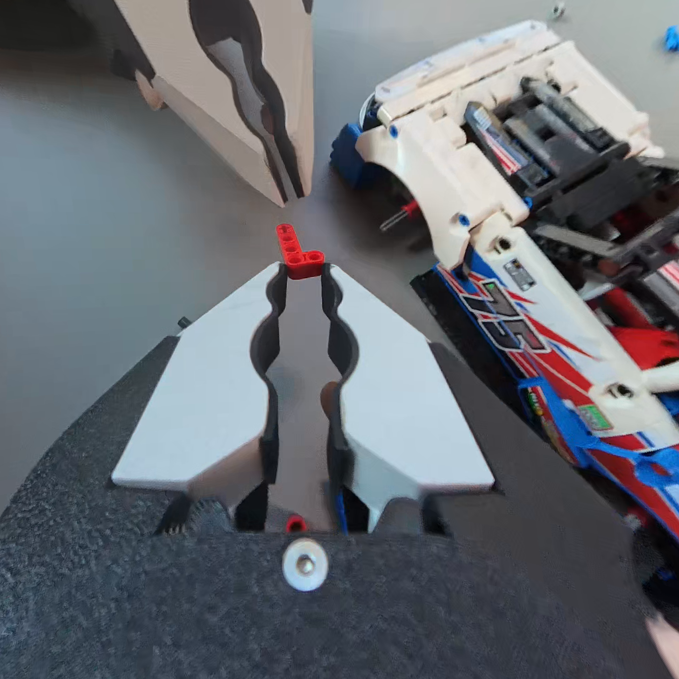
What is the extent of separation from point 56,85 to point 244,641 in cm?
26.0

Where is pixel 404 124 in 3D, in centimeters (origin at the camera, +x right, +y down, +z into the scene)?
(2.6, -9.0, 15.0)

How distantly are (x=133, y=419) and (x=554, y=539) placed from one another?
74 millimetres

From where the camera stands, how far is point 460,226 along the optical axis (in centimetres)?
15.1

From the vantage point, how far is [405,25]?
0.729 feet

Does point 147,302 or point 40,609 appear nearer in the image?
point 40,609

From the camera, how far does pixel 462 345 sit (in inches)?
7.08

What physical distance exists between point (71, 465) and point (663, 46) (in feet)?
1.260

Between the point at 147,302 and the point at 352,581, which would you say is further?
the point at 147,302

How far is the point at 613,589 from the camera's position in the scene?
0.058 metres

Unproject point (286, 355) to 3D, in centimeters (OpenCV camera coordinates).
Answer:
(-2.5, 0.6, 17.1)

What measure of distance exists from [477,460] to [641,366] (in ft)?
0.346

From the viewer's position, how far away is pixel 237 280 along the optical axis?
0.569 ft

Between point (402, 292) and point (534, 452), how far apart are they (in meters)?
0.120

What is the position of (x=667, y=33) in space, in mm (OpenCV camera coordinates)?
(216, -204, 248)

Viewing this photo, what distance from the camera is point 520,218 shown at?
0.149 m

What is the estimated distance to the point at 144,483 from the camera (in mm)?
63

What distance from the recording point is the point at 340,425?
3.05 inches

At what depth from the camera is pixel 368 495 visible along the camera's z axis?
0.254 feet

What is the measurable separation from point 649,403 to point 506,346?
48mm
